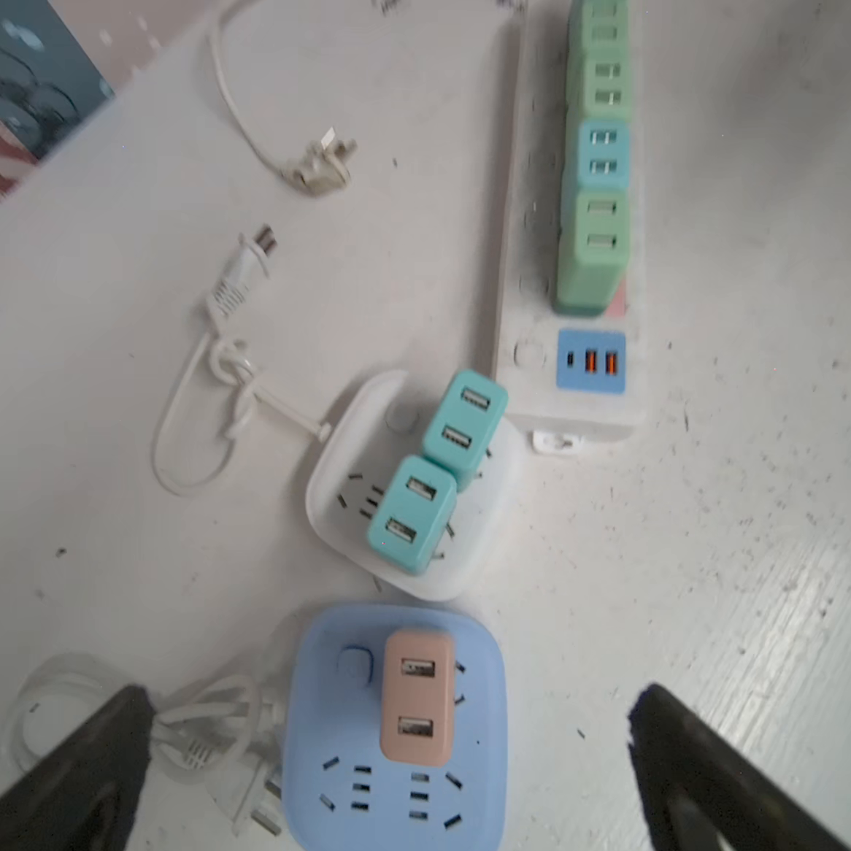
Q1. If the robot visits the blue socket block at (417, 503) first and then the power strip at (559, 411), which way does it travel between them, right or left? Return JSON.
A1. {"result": "right"}

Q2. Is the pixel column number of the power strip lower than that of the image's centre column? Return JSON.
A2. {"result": "no"}

